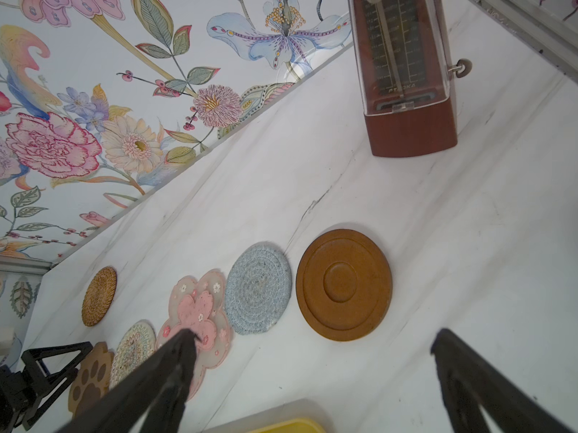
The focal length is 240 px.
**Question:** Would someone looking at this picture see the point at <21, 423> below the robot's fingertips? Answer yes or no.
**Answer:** Yes

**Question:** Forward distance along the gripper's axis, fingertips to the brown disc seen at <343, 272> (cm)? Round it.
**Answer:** Roughly 14 cm

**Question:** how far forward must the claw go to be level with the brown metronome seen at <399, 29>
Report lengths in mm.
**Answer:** Roughly 161 mm

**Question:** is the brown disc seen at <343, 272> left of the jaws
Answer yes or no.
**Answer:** No

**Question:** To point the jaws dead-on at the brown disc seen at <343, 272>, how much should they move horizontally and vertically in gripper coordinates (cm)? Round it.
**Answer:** Right: 4 cm / down: 9 cm

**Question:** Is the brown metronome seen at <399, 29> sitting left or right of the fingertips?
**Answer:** Right

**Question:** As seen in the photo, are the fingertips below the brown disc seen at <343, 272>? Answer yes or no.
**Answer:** Yes

